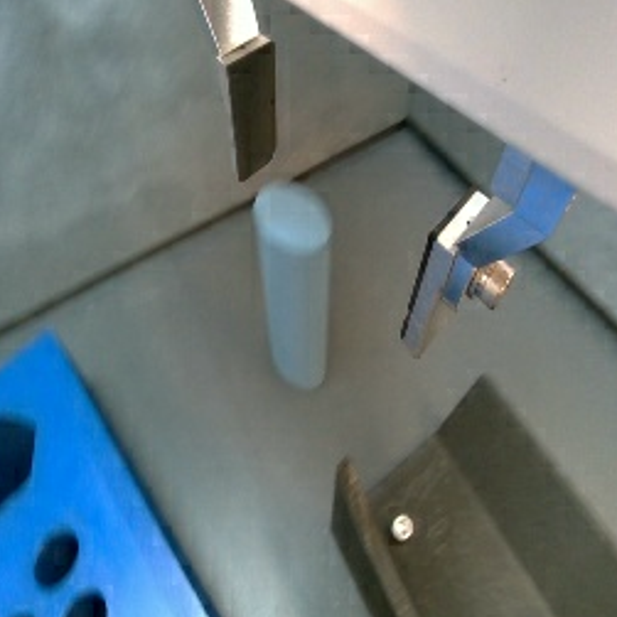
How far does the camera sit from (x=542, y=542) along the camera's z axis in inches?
7.66

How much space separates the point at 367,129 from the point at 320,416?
22.6 cm

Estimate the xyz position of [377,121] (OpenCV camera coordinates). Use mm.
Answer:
(67, -137, 376)

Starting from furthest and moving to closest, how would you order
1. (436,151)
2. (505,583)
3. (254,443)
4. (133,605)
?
(436,151) → (254,443) → (505,583) → (133,605)

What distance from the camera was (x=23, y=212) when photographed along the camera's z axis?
273 mm

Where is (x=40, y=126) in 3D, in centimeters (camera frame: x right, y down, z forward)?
(-19.3, -9.8, 27.2)

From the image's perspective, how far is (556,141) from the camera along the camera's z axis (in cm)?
6.4

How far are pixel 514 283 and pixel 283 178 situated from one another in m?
0.202

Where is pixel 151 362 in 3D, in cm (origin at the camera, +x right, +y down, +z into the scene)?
(-11.1, 2.9, 26.8)

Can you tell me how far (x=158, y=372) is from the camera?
0.868 feet

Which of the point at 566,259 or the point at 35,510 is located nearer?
the point at 35,510

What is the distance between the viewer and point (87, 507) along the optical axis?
0.174 metres

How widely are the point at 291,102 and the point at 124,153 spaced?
0.466 feet

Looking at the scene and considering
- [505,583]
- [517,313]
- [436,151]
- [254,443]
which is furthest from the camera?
[436,151]

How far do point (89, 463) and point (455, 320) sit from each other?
240 mm

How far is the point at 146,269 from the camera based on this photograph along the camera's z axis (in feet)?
1.012

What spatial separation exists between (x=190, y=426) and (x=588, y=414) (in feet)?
0.838

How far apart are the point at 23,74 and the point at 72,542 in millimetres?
241

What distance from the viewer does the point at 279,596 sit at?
0.659ft

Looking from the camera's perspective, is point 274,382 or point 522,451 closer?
point 522,451

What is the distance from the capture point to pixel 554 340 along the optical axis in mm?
272

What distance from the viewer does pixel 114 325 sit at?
0.928 feet

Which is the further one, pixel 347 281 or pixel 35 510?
pixel 347 281
